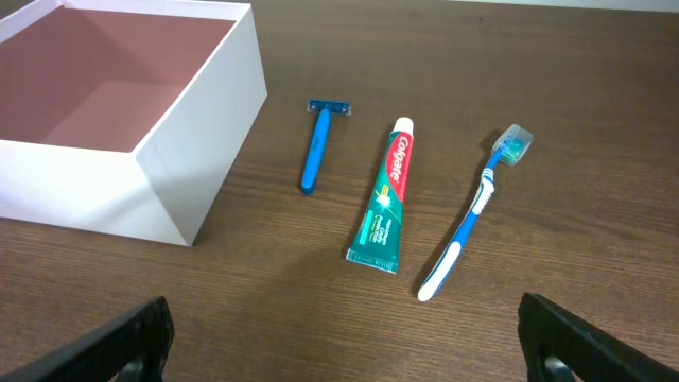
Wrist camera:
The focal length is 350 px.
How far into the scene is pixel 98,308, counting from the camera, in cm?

approximately 21.9 centimeters

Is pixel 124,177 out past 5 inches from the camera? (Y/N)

Y

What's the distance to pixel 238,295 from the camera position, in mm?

approximately 224 millimeters

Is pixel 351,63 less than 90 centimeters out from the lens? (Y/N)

Y

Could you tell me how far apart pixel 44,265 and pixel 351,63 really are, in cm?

approximately 34.6 centimeters

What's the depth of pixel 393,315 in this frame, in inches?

approximately 8.4 inches

